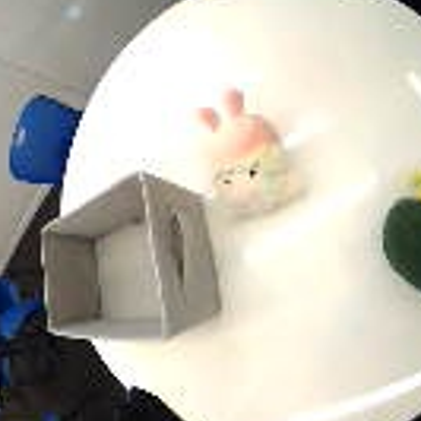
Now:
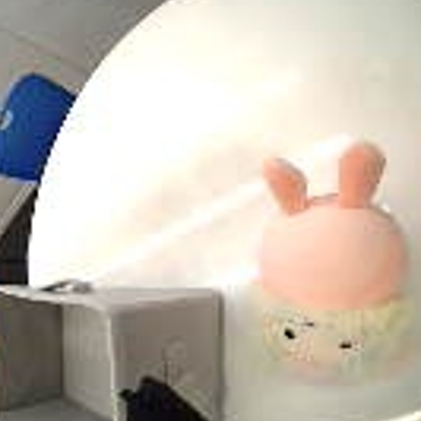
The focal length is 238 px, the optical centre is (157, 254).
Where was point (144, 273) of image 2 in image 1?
hidden
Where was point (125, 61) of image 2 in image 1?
[119, 77]
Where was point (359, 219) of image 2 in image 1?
[240, 119]
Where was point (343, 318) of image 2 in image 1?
[246, 160]
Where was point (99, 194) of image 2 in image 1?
[115, 166]
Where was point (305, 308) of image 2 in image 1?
[229, 165]
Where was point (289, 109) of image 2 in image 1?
[220, 88]
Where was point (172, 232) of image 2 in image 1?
[166, 172]
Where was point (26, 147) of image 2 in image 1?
[40, 156]
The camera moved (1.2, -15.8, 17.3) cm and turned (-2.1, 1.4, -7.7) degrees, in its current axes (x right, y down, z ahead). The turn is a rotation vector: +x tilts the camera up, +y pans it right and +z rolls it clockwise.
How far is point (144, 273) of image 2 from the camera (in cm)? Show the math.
Same point in image 1: hidden, so can't triangulate
Estimated depth ≈ 33.1 cm
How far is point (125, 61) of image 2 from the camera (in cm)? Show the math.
Same point in image 1: (119, 77)
Lens distortion: too large to triangulate
Estimated depth ≈ 40.1 cm
